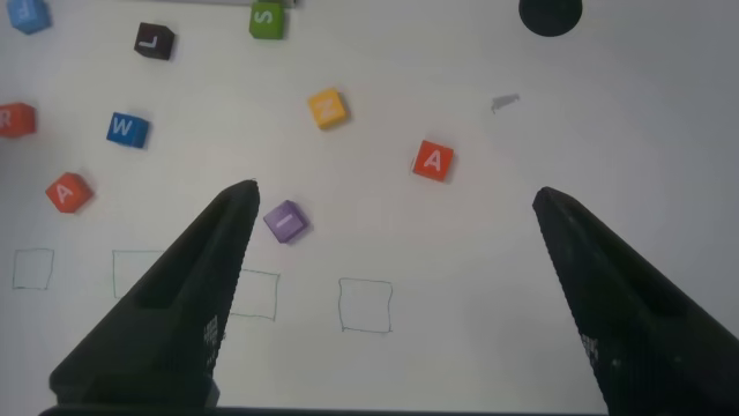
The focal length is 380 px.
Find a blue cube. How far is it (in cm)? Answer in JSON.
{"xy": [127, 132], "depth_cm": 37.0}
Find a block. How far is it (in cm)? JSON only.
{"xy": [155, 38], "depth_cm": 37.4}
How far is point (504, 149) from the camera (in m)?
0.355
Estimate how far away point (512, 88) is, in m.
0.358
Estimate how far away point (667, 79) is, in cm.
34.7
